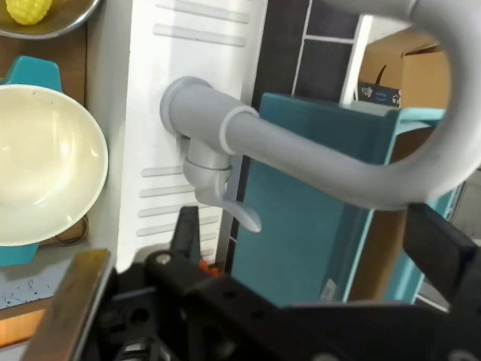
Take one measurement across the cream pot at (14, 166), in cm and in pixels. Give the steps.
Physical size: about 11.9 cm
Edges: (12, 85), (12, 246)
Apparent size = 246 - 85 = 161 px
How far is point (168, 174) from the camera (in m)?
0.320
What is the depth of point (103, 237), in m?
0.350
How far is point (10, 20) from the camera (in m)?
0.274
